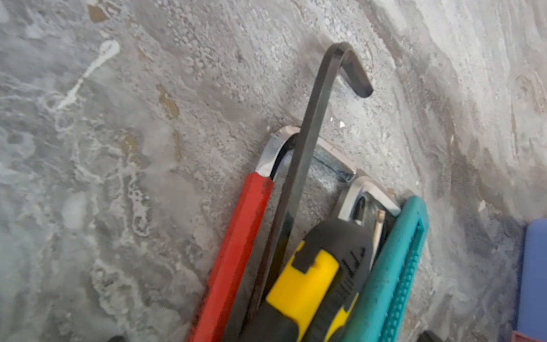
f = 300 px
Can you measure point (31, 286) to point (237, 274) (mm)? 63
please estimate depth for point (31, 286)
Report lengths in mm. 86
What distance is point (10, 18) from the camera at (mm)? 89
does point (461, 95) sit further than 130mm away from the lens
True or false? true
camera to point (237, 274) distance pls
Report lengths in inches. 4.4
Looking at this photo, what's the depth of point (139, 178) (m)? 0.104
